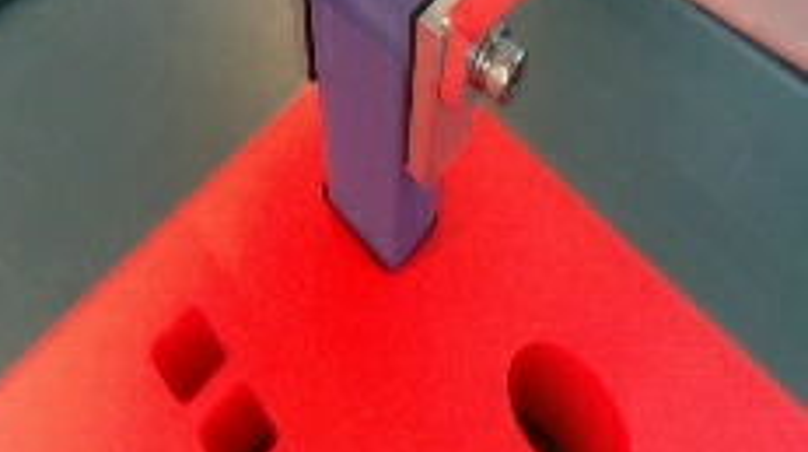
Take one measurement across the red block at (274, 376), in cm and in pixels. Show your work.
Actual size ≈ 22.4 cm
Edge pixels: (8, 376), (764, 376)
Apparent size = 764 - 8 = 756 px
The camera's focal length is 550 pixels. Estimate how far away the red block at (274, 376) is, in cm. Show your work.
Distance = focal length * actual size / apparent size = 550 * 22.4 / 756 = 16.3 cm
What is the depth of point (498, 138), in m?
0.19
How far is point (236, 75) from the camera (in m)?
0.27
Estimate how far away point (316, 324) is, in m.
0.17
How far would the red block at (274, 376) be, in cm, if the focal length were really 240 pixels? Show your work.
Distance = focal length * actual size / apparent size = 240 * 22.4 / 756 = 7.1 cm
